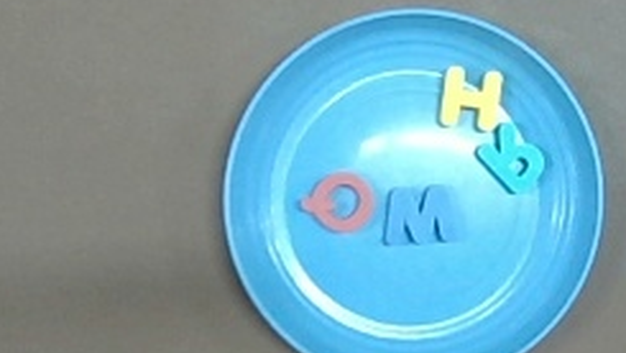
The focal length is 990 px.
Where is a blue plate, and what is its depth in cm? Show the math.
Position in the image: (412, 193)
Opposite edges: (226, 199), (601, 199)
Span in pixels = 601 − 226 = 375 px
Physical span ≈ 19.8 cm
Distance from the camera = focal length × physical span ÷ span in pixels = 990 × 19.8 ÷ 375 = 52.3 cm
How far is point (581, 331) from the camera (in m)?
0.548
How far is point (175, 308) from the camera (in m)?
0.544
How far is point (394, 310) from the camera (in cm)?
54.1
